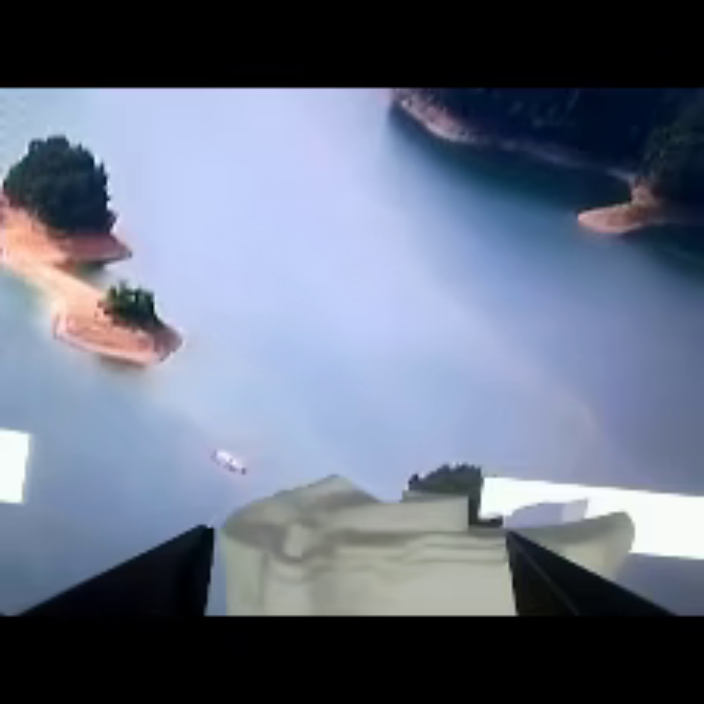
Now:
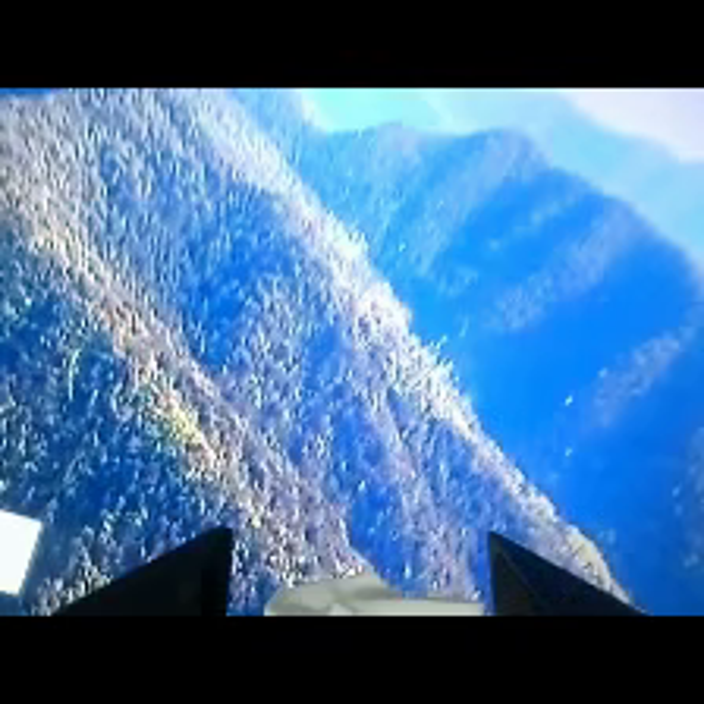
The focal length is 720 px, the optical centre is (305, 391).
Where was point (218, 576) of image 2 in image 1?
on the gripper
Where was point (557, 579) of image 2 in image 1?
on the gripper
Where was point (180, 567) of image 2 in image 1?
on the gripper
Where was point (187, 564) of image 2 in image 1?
on the gripper
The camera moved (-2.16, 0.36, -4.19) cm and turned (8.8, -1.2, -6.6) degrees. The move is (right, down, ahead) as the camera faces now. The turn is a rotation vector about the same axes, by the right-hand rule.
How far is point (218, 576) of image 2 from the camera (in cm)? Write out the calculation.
Match in image 1: it moves with the camera, so can't triangulate
Depth by eye: about 15.3 cm
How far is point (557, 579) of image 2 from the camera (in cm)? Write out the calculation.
Match in image 1: it moves with the camera, so can't triangulate
Depth by eye: about 13.3 cm
